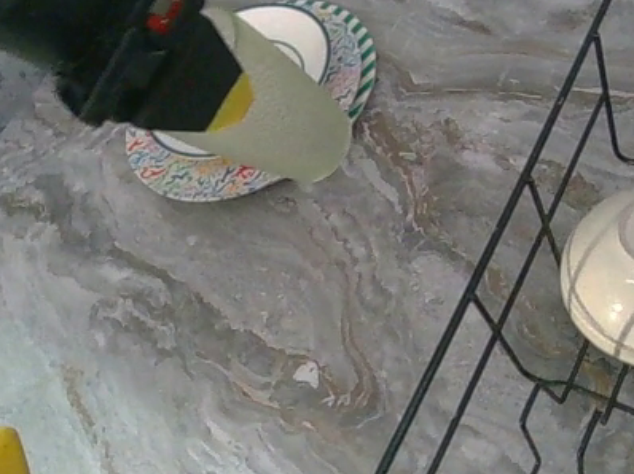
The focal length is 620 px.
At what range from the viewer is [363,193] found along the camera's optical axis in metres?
0.529

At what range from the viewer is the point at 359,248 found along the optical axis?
50.3cm

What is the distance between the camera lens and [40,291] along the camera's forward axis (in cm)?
60.1

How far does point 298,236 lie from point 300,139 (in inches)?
6.68

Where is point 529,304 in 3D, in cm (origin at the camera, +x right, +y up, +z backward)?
(14.8, -4.7, -43.3)

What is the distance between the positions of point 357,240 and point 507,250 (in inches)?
4.67

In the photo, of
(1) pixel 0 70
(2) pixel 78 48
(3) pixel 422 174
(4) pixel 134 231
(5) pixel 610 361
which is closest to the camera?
(2) pixel 78 48

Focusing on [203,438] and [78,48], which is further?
[203,438]

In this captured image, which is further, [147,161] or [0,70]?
[0,70]

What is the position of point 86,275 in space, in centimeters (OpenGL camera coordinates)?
(-21.7, -3.7, -59.0)

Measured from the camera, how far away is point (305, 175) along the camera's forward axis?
40.4 centimetres

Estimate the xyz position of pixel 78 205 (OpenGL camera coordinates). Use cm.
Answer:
(-24.6, 3.2, -64.6)

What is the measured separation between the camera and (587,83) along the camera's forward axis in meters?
0.508

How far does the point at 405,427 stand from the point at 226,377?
21.5cm

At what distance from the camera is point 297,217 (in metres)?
0.541

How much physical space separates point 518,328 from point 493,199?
0.356ft

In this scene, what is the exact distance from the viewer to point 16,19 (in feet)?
0.751

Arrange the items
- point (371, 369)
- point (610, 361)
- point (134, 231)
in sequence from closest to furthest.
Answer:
point (610, 361)
point (371, 369)
point (134, 231)

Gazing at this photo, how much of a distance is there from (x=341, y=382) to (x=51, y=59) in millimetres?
297

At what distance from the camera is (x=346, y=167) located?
550 millimetres

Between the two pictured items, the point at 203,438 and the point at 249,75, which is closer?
the point at 249,75

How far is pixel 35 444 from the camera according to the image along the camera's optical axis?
20.25 inches

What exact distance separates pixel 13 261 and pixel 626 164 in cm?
57.5
